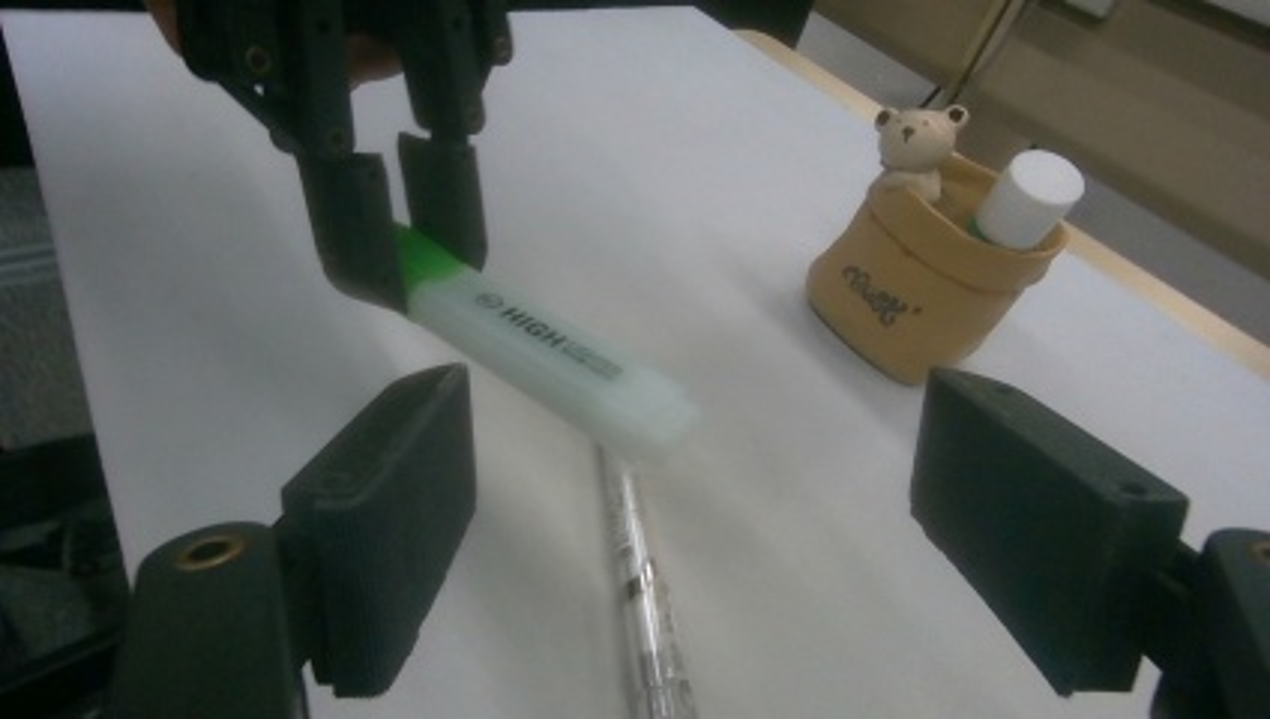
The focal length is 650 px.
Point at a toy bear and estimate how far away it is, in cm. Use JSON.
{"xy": [915, 130], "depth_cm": 24.9}
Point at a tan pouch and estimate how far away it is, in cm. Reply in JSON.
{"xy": [915, 286], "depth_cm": 26.6}
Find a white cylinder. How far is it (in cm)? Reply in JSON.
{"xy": [1037, 187], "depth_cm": 22.3}
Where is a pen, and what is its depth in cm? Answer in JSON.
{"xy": [660, 678], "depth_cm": 17.6}
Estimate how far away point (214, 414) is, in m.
0.211
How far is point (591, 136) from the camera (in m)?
0.393
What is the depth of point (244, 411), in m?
0.214
